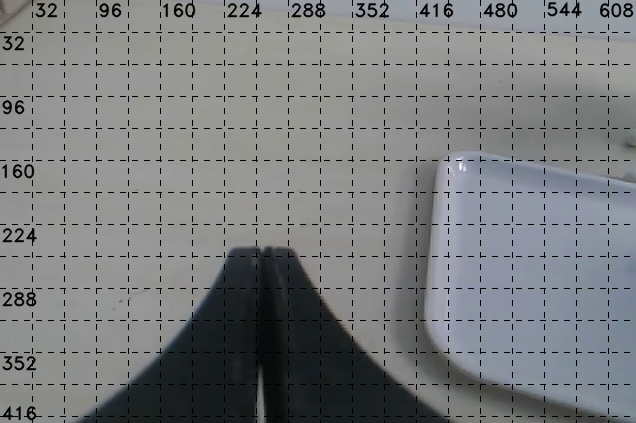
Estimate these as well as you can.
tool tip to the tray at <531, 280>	11 inches
